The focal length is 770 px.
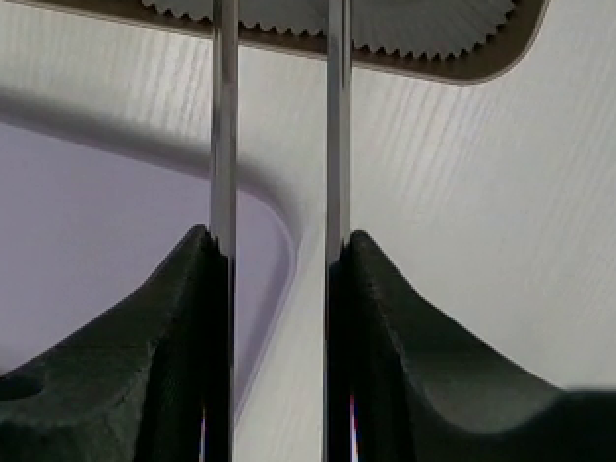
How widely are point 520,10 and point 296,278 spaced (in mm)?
146

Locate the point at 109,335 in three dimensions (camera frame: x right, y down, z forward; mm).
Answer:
(-25, 13, 97)

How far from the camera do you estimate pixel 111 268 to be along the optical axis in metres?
0.320

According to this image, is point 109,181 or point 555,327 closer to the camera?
point 109,181

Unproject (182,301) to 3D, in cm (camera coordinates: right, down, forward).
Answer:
(-1.8, 1.0, 10.9)

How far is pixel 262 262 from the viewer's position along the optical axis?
1.048ft

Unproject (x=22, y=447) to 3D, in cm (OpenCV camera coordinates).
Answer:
(-1.6, 1.2, 4.5)

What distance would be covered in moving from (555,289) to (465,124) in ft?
0.299

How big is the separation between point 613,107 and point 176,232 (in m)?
0.177

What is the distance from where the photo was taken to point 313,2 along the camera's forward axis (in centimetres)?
24.5

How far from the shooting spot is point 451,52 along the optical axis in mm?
244

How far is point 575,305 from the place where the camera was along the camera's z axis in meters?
0.341

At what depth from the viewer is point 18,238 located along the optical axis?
0.311 metres

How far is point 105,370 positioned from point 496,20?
0.196 m

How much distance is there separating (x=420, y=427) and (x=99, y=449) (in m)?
0.027

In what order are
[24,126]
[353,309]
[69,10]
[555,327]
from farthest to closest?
1. [555,327]
2. [24,126]
3. [69,10]
4. [353,309]

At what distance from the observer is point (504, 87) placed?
0.285m

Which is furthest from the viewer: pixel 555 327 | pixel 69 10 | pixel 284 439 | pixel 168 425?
pixel 284 439

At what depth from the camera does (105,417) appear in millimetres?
66

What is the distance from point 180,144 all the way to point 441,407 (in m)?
0.235

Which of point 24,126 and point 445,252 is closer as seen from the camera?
point 24,126

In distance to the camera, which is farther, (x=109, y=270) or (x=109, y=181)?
(x=109, y=270)

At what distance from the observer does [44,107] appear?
28.3 centimetres
